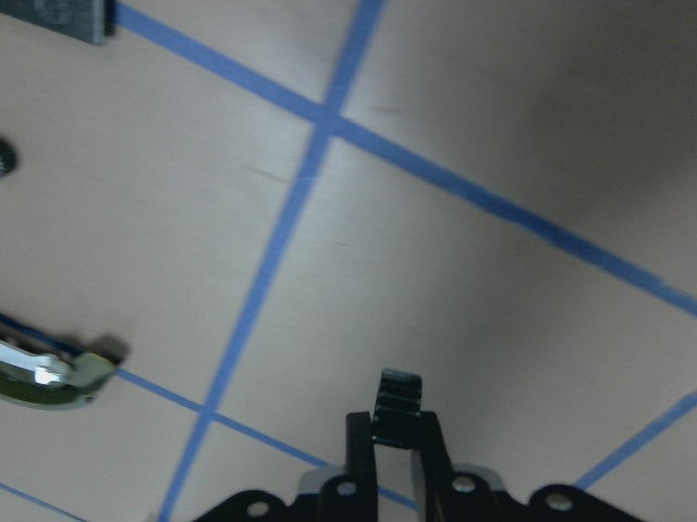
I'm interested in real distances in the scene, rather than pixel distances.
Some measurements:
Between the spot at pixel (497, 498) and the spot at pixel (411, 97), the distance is 7 inches.
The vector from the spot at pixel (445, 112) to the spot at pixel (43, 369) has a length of 12 inches.
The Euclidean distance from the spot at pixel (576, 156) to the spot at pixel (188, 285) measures 9 inches.
